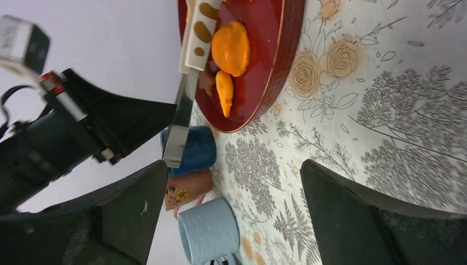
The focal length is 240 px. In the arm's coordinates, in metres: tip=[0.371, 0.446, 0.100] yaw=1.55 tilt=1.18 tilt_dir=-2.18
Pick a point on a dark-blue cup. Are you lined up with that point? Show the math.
Dark-blue cup: pixel (200, 153)
Spot straight below the gripper: (338, 141)
Error right in the picture ~ -0.258 m
Error up in the picture ~ -0.103 m
Picture right, in the arm's axes = (cos(yaw), sin(yaw)) = (cos(1.55), sin(1.55)) = (0.021, 1.000)
Picture up, in the arm's axes = (-sin(yaw), cos(yaw)) = (-1.000, 0.021)
Move = error right * picture right + error up * picture up = -0.258 * (0.021, 1.000) + (-0.103) * (-1.000, 0.021) = (0.098, -0.260) m
Target = tip + move = (0.371, 0.446) + (0.098, -0.260) = (0.469, 0.186) m
Length of the move = sqrt(0.098**2 + (-0.260)**2) = 0.278 m
Lined up (within 0.02 m)? 0.278 >= 0.02, so no
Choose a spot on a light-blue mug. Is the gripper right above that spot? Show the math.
Light-blue mug: pixel (210, 234)
Spot straight below the gripper: (338, 141)
Error right in the picture ~ -0.181 m
Error up in the picture ~ -0.215 m
Picture right, in the arm's axes = (cos(yaw), sin(yaw)) = (cos(1.55), sin(1.55)) = (0.021, 1.000)
Picture up, in the arm's axes = (-sin(yaw), cos(yaw)) = (-1.000, 0.021)
Move = error right * picture right + error up * picture up = -0.181 * (0.021, 1.000) + (-0.215) * (-1.000, 0.021) = (0.211, -0.186) m
Target = tip + move = (0.371, 0.446) + (0.211, -0.186) = (0.582, 0.260) m
Length of the move = sqrt(0.211**2 + (-0.186)**2) = 0.281 m
Lined up (within 0.02 m)? 0.281 >= 0.02, so no
